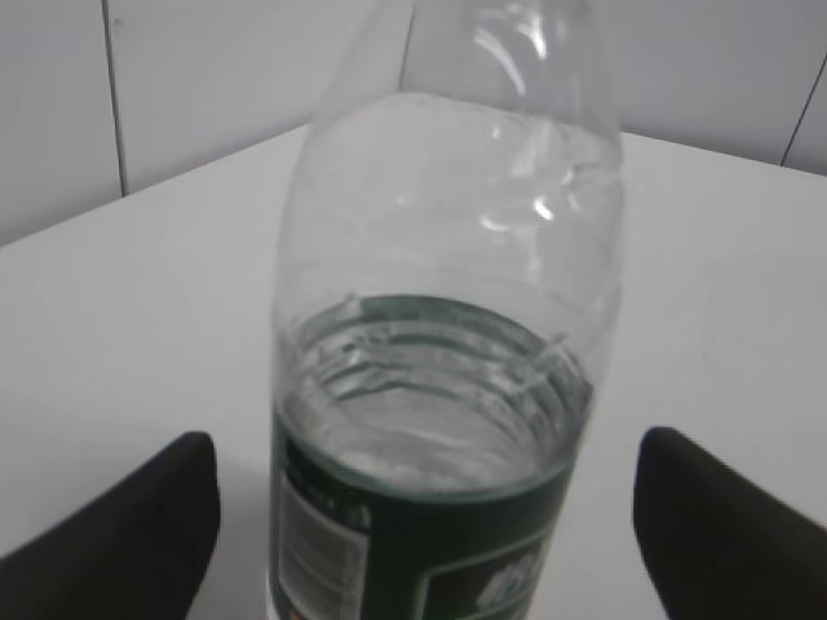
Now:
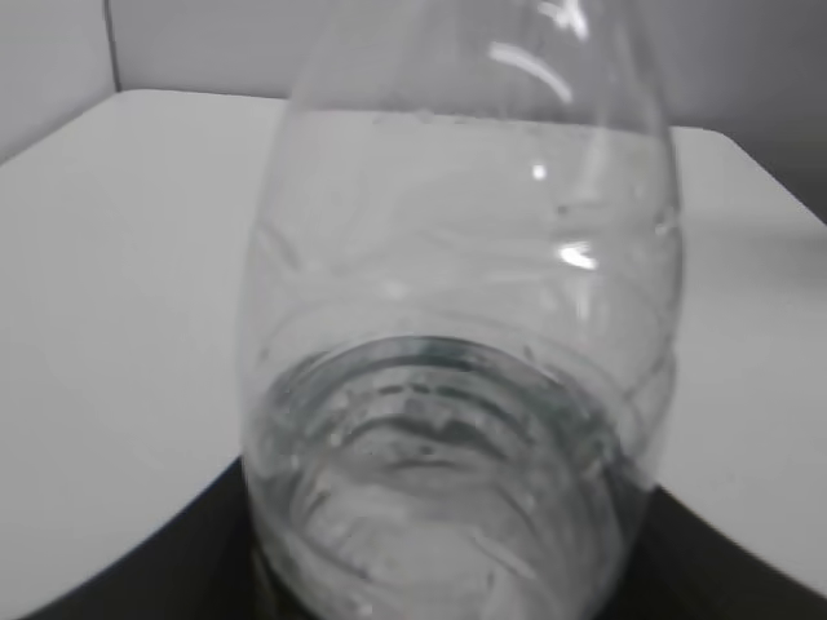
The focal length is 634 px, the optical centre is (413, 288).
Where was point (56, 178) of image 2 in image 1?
[344, 141]
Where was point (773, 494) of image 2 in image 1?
out of view
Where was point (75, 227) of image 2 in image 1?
[356, 179]
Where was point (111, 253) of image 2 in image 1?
[383, 204]
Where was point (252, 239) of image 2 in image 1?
[506, 219]
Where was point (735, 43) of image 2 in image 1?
out of view
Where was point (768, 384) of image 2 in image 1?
out of view
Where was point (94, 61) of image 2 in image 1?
[389, 57]
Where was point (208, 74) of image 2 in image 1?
[481, 84]
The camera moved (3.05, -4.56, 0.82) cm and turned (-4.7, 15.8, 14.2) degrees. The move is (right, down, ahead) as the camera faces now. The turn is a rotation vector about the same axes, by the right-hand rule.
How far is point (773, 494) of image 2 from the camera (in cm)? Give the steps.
Match in image 1: out of view, so can't triangulate
Estimated depth: about 24.7 cm
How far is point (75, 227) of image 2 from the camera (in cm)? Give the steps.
Match in image 1: (356, 179)
Lens distortion: small
Without the rotation = (356, 179) rotated by (4.7, -15.8, -14.2) degrees = (134, 157)
Parallax in y = 157 - 227 = -70 px
Pixels from centre = 157 - 288 = -131 px
Depth = (focal length * move down - pixels from centre * move ahead) / parallax = (634 * (-4.56) - (-131) * 0.82) / (-70) = (-2891.04 - (-107.42)) / (-70) = -2783.62 / (-70) = 39.8 cm
